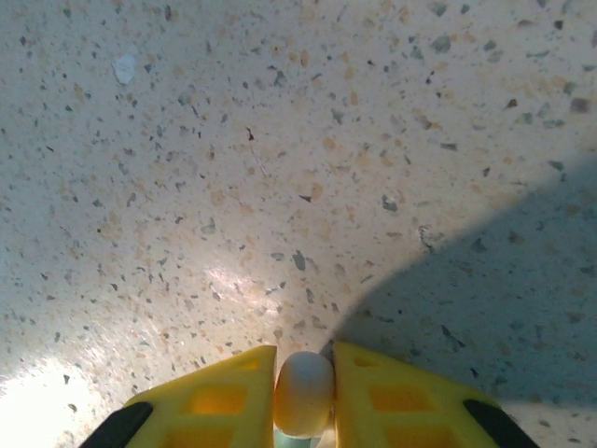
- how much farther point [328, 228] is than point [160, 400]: 0.026 m
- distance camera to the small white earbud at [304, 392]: 0.084 m
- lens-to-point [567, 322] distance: 0.076 m
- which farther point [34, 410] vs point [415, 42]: Point [34, 410]
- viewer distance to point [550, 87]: 0.071 m
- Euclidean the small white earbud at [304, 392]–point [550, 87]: 0.083 m
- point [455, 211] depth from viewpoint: 0.080 m
